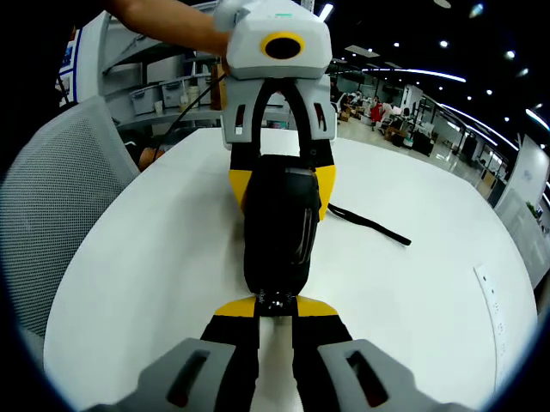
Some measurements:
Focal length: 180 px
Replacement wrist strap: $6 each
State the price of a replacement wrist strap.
A replacement wrist strap costs $6.

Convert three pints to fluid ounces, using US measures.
48 fluid ounces

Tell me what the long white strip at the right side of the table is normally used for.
Plugging in electrical devices

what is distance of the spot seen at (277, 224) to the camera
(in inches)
3.9 inches

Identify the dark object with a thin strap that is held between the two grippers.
It looks like a small black zippered pouch or case with a wrist strap.

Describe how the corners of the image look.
The corners are darkened, as happens with a wide fisheye lens.

